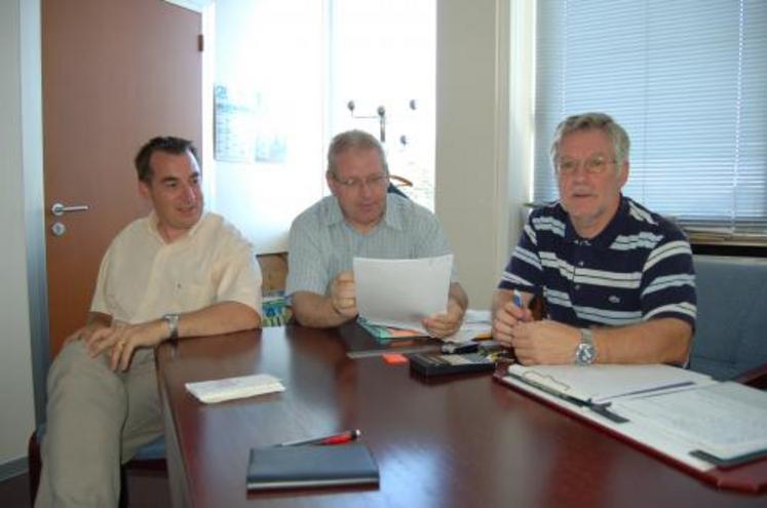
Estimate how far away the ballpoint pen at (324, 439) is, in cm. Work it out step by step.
Opposite edges: (278, 446), (360, 431)
Real span across the line of sight ≈ 11.8 cm
Span in pixels = sqrt((360 - 278)^2 + (446 - 431)^2) = 83 px
Focal length ≈ 630 px
Distance from the camera = focal length * real span / span in pixels = 630 * 11.8 / 83 = 89.6 cm
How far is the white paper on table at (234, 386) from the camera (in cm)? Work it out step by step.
Opposite edges: (190, 394), (282, 383)
Real span across the line of sight ≈ 16.4 cm
Span in pixels = sqrt((282 - 190)^2 + (394 - 383)^2) = 93 px
Distance from the camera = focal length * real span / span in pixels = 630 * 16.4 / 93 = 111.1 cm
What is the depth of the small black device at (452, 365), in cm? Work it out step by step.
Opposite edges: (409, 365), (496, 364)
Real span across the line of sight ≈ 17.4 cm
Span in pixels = sqrt((496 - 409)^2 + (365 - 364)^2) = 87 px
Distance from the camera = focal length * real span / span in pixels = 630 * 17.4 / 87 = 126.0 cm
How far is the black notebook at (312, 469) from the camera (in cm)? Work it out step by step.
Opposite edges: (246, 472), (377, 465)
Real span across the line of sight ≈ 16.1 cm
Span in pixels = sqrt((377 - 246)^2 + (472 - 465)^2) = 131 px
Distance from the camera = focal length * real span / span in pixels = 630 * 16.1 / 131 = 77.4 cm
